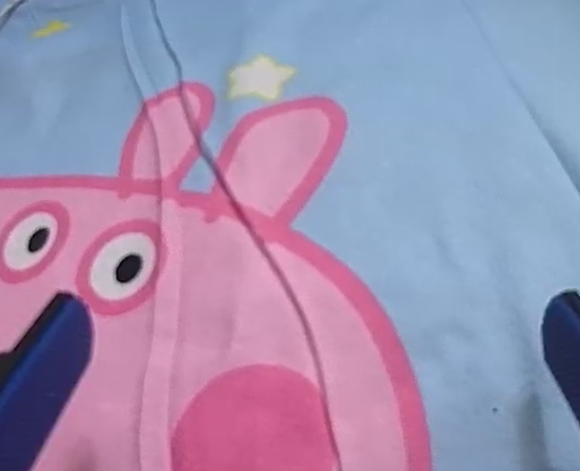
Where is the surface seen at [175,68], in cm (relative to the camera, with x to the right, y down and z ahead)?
(-5.0, -7.1, 22.5)

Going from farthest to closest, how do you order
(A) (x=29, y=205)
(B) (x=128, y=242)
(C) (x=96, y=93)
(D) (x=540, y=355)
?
1. (C) (x=96, y=93)
2. (A) (x=29, y=205)
3. (B) (x=128, y=242)
4. (D) (x=540, y=355)

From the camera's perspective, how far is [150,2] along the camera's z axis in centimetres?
26.7

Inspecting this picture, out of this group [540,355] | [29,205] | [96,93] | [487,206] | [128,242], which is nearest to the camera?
[540,355]

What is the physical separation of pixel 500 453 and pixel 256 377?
64 mm

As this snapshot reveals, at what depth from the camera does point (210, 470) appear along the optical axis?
0.13 m

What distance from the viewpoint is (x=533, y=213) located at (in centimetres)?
14.8

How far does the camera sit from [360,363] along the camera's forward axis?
137mm

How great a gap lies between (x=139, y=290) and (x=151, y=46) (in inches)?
5.14

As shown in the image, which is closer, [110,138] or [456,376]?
[456,376]

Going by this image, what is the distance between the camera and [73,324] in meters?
0.10

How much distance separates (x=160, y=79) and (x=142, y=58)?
0.02 metres

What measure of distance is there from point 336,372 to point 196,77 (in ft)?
0.45

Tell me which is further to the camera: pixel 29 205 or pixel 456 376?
pixel 29 205

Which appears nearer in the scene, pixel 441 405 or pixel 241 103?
pixel 441 405

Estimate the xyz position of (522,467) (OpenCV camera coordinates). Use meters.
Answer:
(0.052, 0.056, 0.112)

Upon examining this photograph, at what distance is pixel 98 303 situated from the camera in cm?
16.4

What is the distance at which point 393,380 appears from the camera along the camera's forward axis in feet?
0.43

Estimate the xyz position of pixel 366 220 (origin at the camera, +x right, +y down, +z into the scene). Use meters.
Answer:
(0.022, -0.004, 0.160)

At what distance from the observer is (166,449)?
0.13m

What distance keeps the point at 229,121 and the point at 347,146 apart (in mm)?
46

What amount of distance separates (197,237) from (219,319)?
0.03 metres

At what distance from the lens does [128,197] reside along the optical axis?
0.19m
